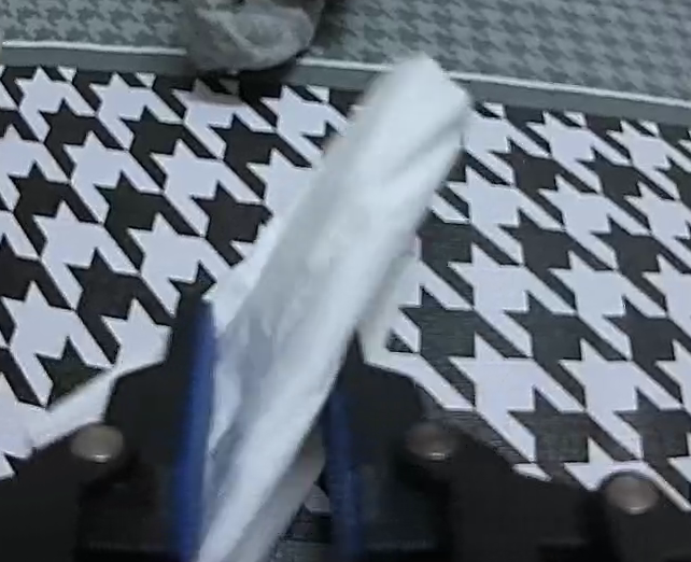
How far is the spot at pixel (212, 452) from me, looking through this camera?
Roughly 3.9 inches.
How far away from the viewer does the spot at pixel (327, 398) sit?
Roughly 3.8 inches.
How far is the spot at pixel (520, 222) from me, looking through this camera?
Roughly 6.1 inches.
Is the spot at pixel (618, 500) further away from the camera than the spot at pixel (606, 22)? Answer yes or no.
No.
